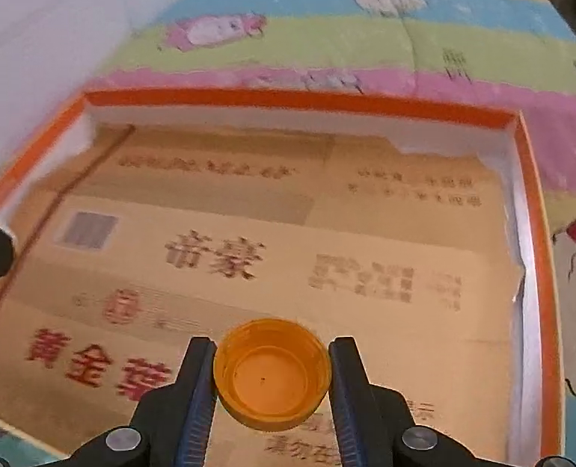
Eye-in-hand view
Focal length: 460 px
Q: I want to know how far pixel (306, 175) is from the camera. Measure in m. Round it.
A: It's 0.26 m away.
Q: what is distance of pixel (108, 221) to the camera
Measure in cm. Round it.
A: The camera is 24 cm from pixel (108, 221).
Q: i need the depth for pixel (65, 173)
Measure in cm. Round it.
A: Its depth is about 28 cm.
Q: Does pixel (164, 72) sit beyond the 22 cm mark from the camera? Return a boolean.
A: True
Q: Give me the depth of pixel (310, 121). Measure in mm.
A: About 279 mm from the camera.
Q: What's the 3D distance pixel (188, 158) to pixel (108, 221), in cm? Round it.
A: 7 cm
